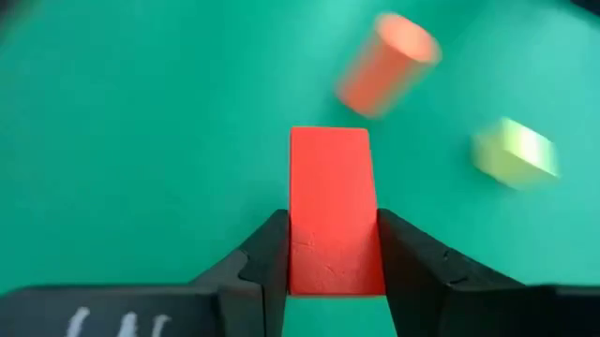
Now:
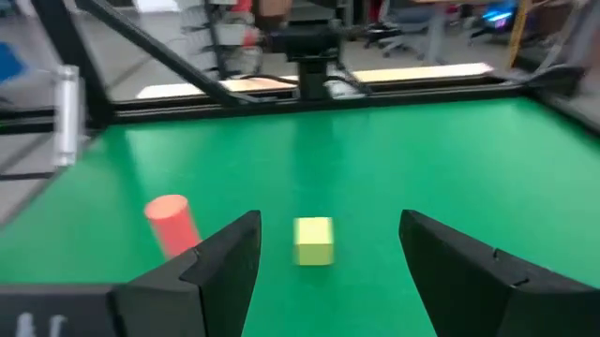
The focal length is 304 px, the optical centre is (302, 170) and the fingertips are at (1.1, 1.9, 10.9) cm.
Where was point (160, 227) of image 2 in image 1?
[389, 58]
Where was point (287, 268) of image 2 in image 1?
[459, 164]
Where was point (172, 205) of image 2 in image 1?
[425, 49]
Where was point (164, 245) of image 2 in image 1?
[367, 82]
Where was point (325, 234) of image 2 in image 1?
[545, 158]
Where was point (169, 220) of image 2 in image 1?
[407, 60]
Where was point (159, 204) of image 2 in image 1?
[406, 30]
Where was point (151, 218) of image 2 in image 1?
[388, 42]
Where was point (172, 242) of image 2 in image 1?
[379, 88]
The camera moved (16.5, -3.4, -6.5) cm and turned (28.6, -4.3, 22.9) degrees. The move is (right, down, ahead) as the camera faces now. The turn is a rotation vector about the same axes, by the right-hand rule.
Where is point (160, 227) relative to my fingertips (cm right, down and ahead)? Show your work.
Same point in image 1: (389, 58)
Lens distortion: small
With the camera's turn undone = (389, 58) rotated by (-28.6, 4.3, -22.9) degrees = (388, 182)
Shift in x = 388 - 160 = 228 px
Pixels from centre = 388 - 302 = 86 px
Depth = (focal length * move right - pixels from centre * move ahead) / shift = (304 * 16.5 - 86 * (-6.5)) / 228 = (5016 - (-559)) / 228 = 5575 / 228 = 24.5 cm
Right of the camera ~ -11.6 cm
Down from the camera ~ 4.6 cm
From the fingertips = (right, down, depth) - fingertips = (-11.6, 4.6, 24.5) - (1.1, 1.9, 10.9) = (-12.7, 2.7, 13.6) cm
Between the fingers? no
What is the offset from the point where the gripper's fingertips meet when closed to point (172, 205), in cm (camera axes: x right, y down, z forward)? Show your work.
Same point in image 1: (425, 49)
Lens distortion: small
With the camera's turn undone = (425, 49) rotated by (-28.6, 4.3, -22.9) degrees = (414, 162)
Shift in x = 414 - 172 = 242 px
Pixels from centre = 414 - 302 = 112 px
Depth = (focal length * move right - pixels from centre * move ahead) / shift = (304 * 16.5 - 112 * (-6.5)) / 242 = (5016 - (-728)) / 242 = 5744 / 242 = 23.7 cm
Right of the camera = (x - centre x) * depth / focal length = (172 - 302) * 23.7 / 304 = -10.1 cm
Down from the camera = (y - centre y) * depth / focal length = (205 - 170) * 23.7 / 304 = 2.7 cm
From the fingertips = (right, down, depth) - fingertips = (-10.1, 2.7, 23.7) - (1.1, 1.9, 10.9) = (-11.2, 0.8, 12.8) cm
Between the fingers? no
